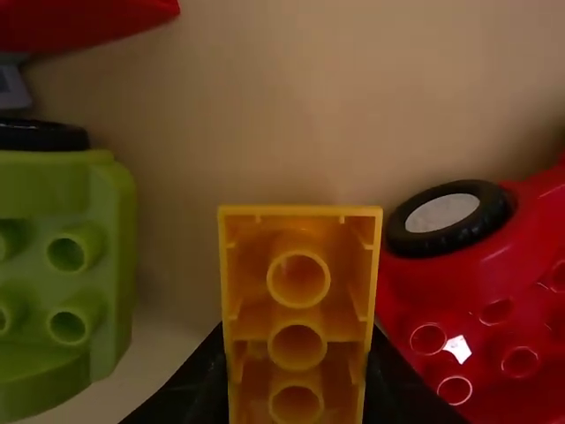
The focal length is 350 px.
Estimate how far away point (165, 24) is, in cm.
8.0
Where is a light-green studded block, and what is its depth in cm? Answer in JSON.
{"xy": [75, 253], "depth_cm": 7.4}
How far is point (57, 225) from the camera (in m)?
0.071
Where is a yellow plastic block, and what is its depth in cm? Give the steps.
Position in the image: (297, 301)
Endpoints: (222, 314), (373, 314)
Apparent size = 373 - 222 = 151 px
Physical size ≈ 3.1 cm
Distance = focal length · physical size / apparent size = 350 · 3.1 / 151 = 7.2 cm
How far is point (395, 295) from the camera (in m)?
0.079
